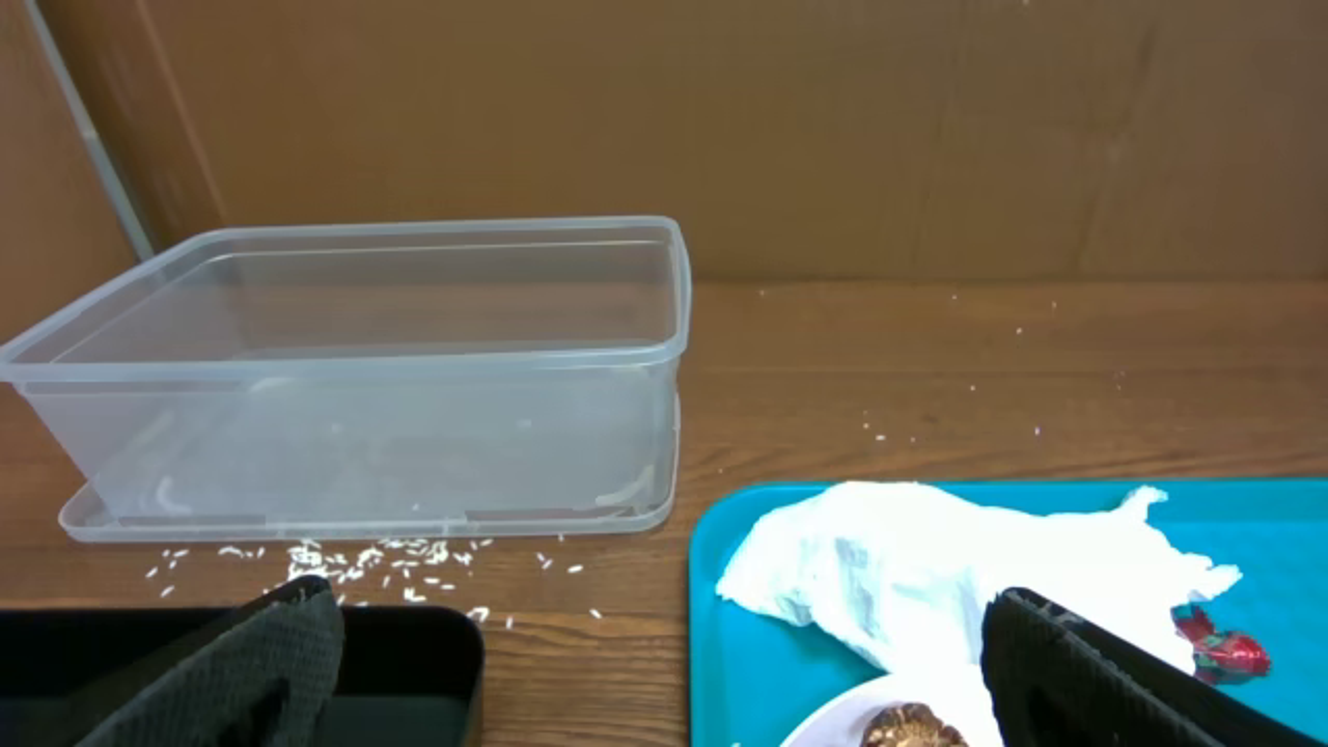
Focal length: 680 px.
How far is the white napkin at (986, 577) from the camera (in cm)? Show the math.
Physical size ≈ 20.8 cm
Opposite edges: (723, 577), (1239, 577)
Apparent size = 1239 - 723 = 516 px
Distance = focal length · physical size / apparent size = 680 · 20.8 / 516 = 27.4 cm
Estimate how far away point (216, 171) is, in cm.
59.4
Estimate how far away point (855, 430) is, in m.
0.411
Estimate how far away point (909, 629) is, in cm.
25.3
